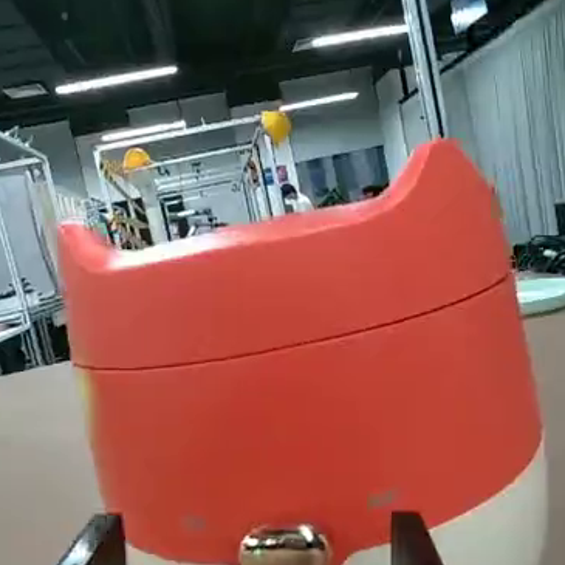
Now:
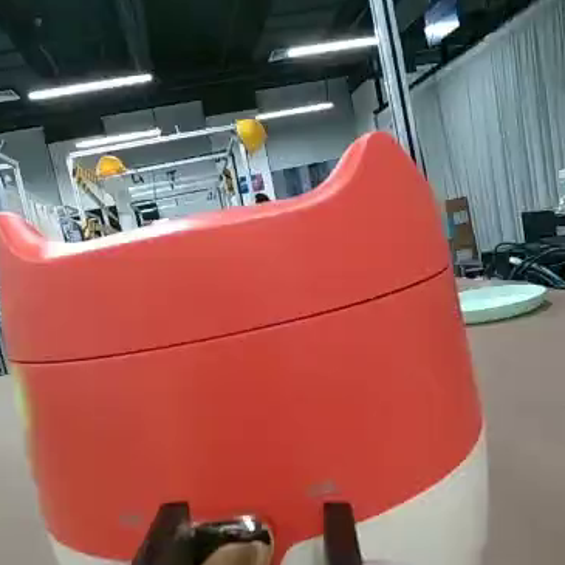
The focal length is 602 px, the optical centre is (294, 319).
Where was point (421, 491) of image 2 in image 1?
[490, 496]
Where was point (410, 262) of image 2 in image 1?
[480, 268]
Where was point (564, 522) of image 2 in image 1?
out of view
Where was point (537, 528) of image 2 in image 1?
out of view
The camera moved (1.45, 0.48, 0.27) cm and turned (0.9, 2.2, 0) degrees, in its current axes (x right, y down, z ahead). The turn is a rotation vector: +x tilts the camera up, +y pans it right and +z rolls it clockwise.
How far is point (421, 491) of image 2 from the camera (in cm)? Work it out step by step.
Match in image 1: (490, 496)
Lens distortion: small
Without the rotation = (490, 496) rotated by (-0.9, -2.2, 0) degrees = (466, 504)
Parallax in x = 466 - 421 = 45 px
Pixels from centre = 466 - 294 = 172 px
Depth = (focal length * move right - pixels from centre * move ahead) / parallax = (602 * 1.45 - 172 * 0.27) / 45 = (872.9 - 46.44) / 45 = 826.46 / 45 = 18.4 cm
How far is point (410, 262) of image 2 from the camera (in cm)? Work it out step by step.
Match in image 1: (480, 268)
Lens distortion: small
Without the rotation = (480, 268) rotated by (-0.9, -2.2, 0) degrees = (455, 278)
Parallax in x = 455 - 410 = 45 px
Pixels from centre = 455 - 294 = 161 px
Depth = (focal length * move right - pixels from centre * move ahead) / parallax = (602 * 1.45 - 161 * 0.27) / 45 = (872.9 - 43.47) / 45 = 829.43 / 45 = 18.4 cm
